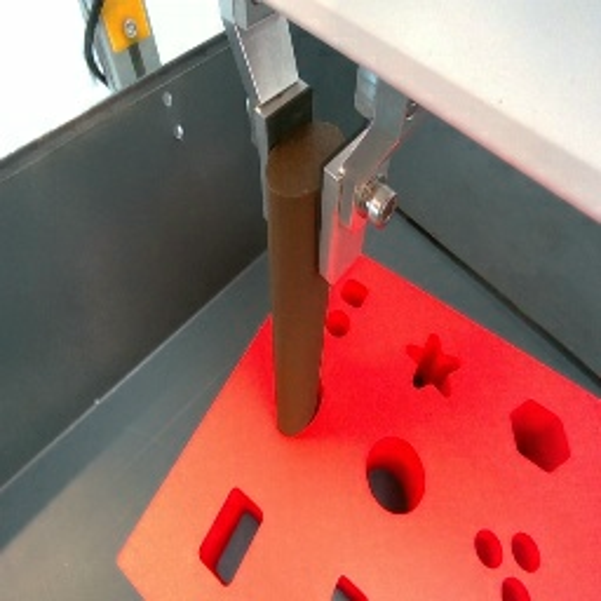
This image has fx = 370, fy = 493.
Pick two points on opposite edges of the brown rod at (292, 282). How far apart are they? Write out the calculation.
True span ≈ 14.9 cm
Edges: (279, 430), (306, 126)
Span in the image = √((306 − 279)² + (430 − 126)²) = 305 px
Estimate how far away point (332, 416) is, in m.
0.240
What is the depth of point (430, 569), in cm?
19.9
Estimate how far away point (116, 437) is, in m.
0.288
